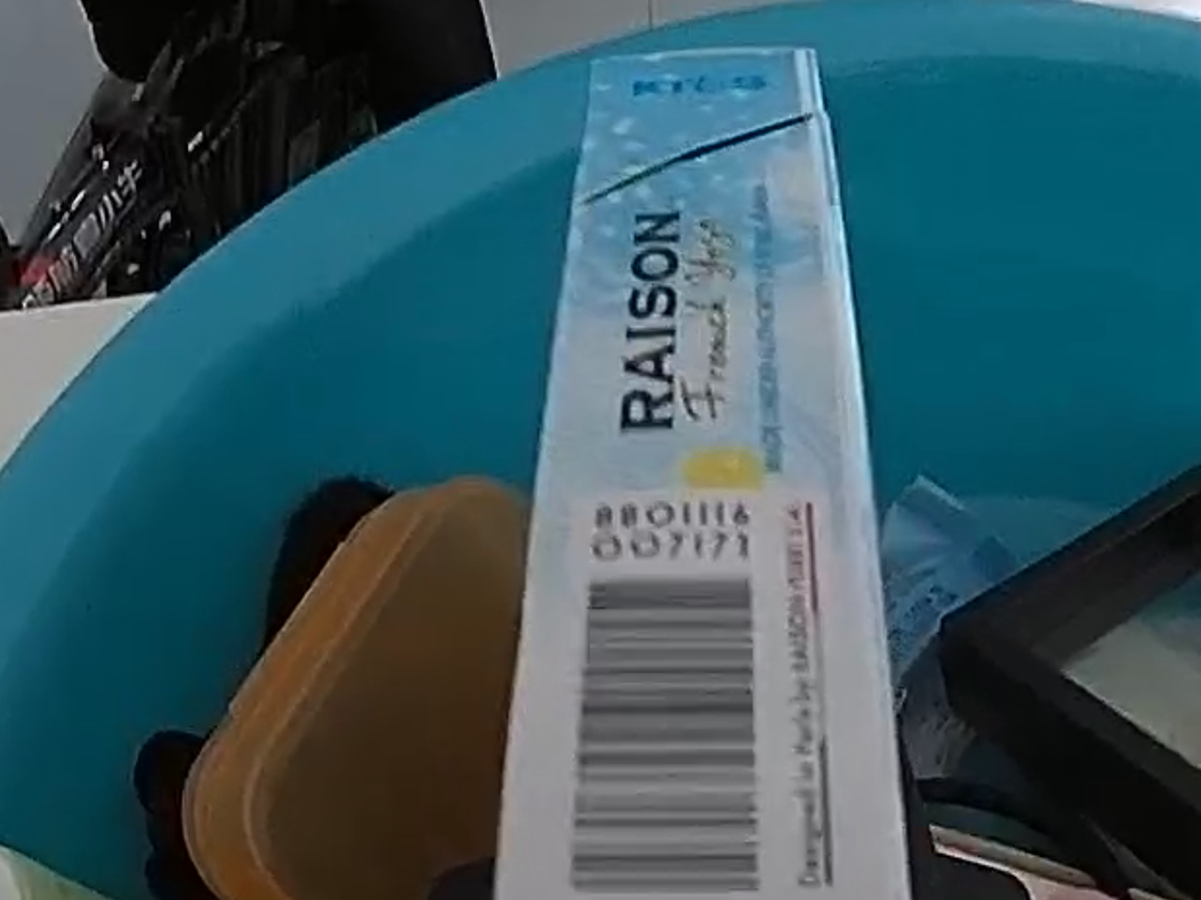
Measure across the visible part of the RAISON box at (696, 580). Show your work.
Real size ≈ 2.6 cm
Endpoints: (524, 587), (879, 574)
Apparent size = sqrt((879 - 524)^2 + (587 - 574)^2) = 355 px
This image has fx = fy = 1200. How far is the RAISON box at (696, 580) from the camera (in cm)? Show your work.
Distance = focal length * real size / apparent size = 1200 * 2.6 / 355 = 8.8 cm
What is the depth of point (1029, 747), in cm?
17.7
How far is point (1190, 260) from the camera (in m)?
0.22
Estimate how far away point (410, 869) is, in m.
0.12
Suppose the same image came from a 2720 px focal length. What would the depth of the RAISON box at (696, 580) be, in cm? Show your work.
Distance = focal length * real size / apparent size = 2720 * 2.6 / 355 = 19.9 cm
